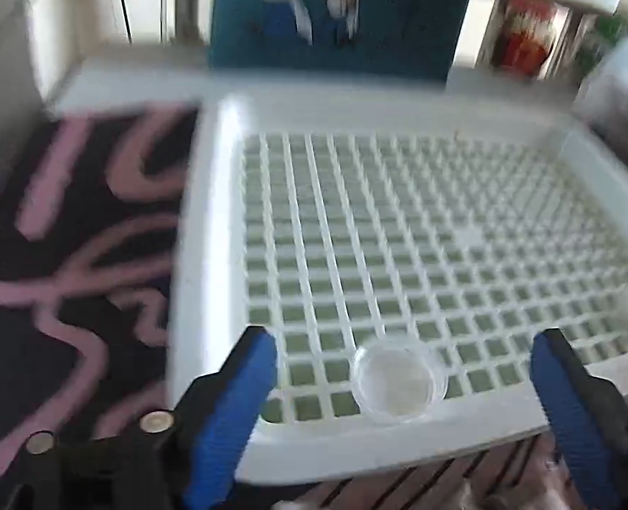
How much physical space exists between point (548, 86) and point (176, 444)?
0.59 metres

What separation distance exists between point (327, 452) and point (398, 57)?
0.40 meters

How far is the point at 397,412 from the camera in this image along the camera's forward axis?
0.562 ft

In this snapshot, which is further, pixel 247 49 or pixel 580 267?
pixel 247 49

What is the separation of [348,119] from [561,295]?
0.19 m

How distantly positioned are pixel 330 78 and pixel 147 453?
0.41 meters

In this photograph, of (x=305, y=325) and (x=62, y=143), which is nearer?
(x=305, y=325)

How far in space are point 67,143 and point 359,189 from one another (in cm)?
22.3

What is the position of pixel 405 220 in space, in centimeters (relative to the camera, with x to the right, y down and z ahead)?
(5.4, -2.0, 25.8)

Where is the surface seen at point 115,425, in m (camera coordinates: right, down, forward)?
(-0.089, 0.074, 0.169)

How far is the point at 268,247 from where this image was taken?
0.23 meters

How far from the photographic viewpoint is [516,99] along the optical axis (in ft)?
1.45

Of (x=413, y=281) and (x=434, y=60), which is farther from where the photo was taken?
(x=434, y=60)

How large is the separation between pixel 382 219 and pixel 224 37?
254 millimetres

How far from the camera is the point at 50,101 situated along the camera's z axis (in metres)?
0.35

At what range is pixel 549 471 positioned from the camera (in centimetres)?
15.4

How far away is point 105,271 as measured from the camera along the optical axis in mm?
222

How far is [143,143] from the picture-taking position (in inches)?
11.67

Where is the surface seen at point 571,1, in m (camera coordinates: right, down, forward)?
(0.345, -0.354, 0.461)

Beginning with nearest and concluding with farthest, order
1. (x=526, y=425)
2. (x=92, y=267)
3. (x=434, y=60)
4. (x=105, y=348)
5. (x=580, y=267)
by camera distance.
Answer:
(x=526, y=425) < (x=105, y=348) < (x=92, y=267) < (x=580, y=267) < (x=434, y=60)

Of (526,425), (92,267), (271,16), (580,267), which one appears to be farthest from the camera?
(271,16)

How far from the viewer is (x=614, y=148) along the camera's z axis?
0.38 m

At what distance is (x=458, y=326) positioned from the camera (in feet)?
0.68
